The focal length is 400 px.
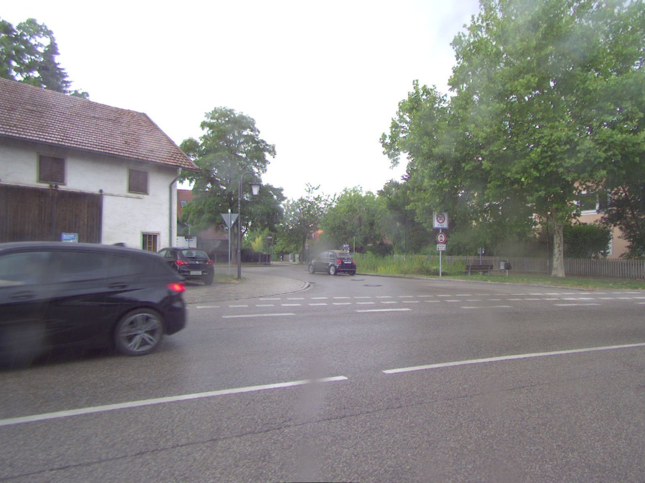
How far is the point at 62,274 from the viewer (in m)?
4.83

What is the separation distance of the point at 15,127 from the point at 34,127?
33.0 inches

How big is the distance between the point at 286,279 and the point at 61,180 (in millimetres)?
9815

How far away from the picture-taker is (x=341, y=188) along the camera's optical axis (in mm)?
55812

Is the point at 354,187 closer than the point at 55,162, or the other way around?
the point at 55,162

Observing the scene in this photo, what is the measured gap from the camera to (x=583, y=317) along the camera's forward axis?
333 inches

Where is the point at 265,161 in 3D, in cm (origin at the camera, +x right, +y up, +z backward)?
(-611, 812, -4207)

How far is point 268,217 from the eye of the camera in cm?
3868

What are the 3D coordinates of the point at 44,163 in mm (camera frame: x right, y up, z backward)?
(-10968, 2950, -15592)

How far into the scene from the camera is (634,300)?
11397mm

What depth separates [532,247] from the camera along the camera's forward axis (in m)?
26.3

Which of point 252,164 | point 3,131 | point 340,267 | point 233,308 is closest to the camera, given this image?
point 233,308

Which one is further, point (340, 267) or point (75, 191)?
point (340, 267)

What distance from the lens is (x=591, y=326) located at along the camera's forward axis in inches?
299

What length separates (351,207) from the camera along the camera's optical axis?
5588 cm

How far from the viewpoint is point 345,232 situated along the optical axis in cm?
5628

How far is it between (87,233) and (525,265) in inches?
986

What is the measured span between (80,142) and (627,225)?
25414 millimetres

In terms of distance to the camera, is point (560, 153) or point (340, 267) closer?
point (560, 153)

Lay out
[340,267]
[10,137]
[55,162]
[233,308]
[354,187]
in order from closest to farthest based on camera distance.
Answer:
[233,308] → [10,137] → [55,162] → [340,267] → [354,187]

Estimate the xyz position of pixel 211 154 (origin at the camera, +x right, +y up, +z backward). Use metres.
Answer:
(-9.72, 7.33, -34.76)

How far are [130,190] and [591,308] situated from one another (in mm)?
17804

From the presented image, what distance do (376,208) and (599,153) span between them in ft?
128
